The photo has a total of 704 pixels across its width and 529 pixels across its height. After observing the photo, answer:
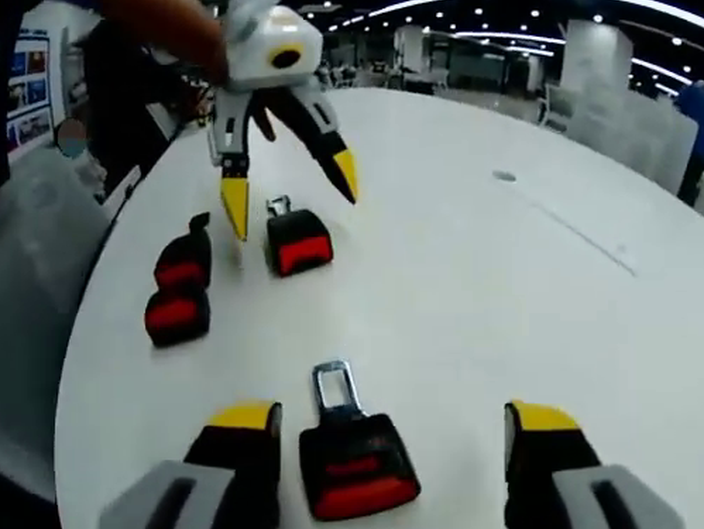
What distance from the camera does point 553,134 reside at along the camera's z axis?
747 millimetres

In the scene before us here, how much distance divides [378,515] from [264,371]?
0.111 meters

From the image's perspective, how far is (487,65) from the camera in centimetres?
443.1

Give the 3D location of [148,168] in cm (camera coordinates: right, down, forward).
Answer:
(-79.6, -37.4, 91.7)

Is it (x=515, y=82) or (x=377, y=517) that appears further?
(x=515, y=82)

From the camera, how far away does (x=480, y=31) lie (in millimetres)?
4085

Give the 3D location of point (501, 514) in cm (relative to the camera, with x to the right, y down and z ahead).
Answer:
(7.1, 12.5, 9.4)

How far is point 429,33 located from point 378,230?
251.32 inches

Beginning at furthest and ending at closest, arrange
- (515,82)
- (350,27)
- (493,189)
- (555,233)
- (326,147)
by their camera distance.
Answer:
(350,27), (515,82), (493,189), (555,233), (326,147)

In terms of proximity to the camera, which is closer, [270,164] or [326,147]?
[326,147]

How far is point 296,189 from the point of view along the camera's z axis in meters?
0.388

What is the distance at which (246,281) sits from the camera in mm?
246

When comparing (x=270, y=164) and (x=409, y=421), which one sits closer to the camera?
(x=409, y=421)

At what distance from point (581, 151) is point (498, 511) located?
896mm

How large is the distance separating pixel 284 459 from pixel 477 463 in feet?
0.337

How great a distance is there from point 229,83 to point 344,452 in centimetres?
26.2

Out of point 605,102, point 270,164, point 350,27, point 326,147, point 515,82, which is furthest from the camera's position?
point 350,27

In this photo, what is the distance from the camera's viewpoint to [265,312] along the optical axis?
0.714ft

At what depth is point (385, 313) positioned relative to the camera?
0.688 ft

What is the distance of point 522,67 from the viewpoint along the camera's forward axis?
13.169 feet

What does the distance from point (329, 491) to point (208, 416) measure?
94 mm

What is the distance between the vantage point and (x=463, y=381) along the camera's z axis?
162 mm

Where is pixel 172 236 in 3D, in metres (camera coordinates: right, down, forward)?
(-0.223, -0.036, 0.321)
